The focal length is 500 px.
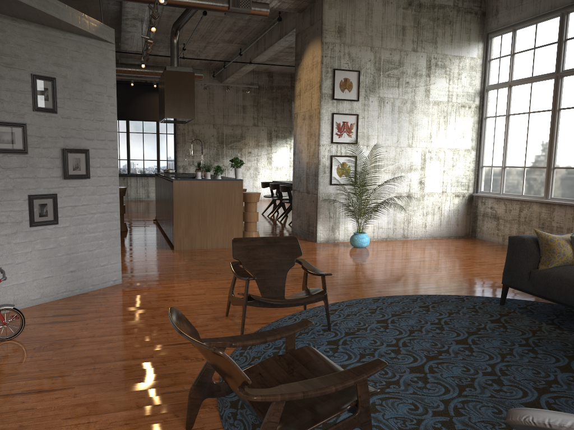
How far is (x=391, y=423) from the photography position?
3043mm

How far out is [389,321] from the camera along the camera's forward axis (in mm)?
5033

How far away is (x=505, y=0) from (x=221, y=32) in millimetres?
7749

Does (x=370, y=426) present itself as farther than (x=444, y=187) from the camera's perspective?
No

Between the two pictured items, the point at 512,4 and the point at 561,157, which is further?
the point at 512,4

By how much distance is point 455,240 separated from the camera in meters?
10.6

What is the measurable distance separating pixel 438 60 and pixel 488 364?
7.88m

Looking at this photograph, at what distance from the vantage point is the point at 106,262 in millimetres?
6142

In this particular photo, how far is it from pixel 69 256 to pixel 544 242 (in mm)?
5214

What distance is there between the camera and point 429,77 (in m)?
10.2

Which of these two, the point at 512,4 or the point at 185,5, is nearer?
the point at 185,5

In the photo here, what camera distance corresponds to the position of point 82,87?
5.64m

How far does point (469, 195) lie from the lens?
10.9m

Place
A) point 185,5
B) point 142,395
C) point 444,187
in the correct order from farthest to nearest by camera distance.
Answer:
1. point 444,187
2. point 185,5
3. point 142,395

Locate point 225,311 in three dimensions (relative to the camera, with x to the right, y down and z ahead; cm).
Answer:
(-65, 85, 528)

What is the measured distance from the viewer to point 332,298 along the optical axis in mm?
5840

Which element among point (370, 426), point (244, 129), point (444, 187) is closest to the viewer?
point (370, 426)

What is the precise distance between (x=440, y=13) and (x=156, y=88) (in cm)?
1214

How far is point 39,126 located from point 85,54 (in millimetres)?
1044

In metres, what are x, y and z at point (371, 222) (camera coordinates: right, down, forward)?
(1.75, -0.17, 10.24)

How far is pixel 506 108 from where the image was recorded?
1002 cm

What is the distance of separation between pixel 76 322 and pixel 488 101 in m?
9.26

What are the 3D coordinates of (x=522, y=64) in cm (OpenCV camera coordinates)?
(457, -324, 965)
